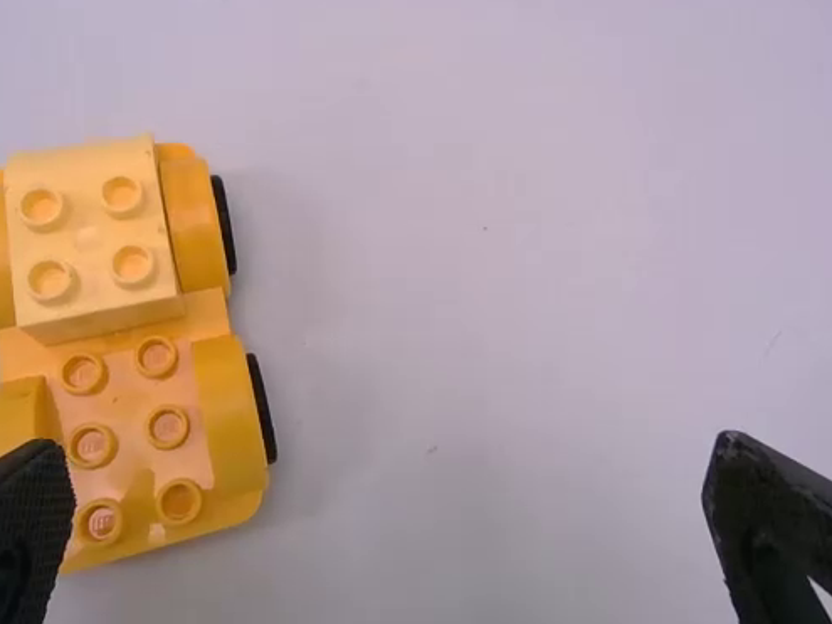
Input: What's the lateral misalignment of the pale yellow block at (x=86, y=219) relative to the jaws in metres? No need to be exact.
Output: left 0.06
Input: Moving forward 0.03 meters along where it's aimed, does the hand stay short of the pale yellow block at (x=86, y=219)? Answer yes or no.
Output: Yes
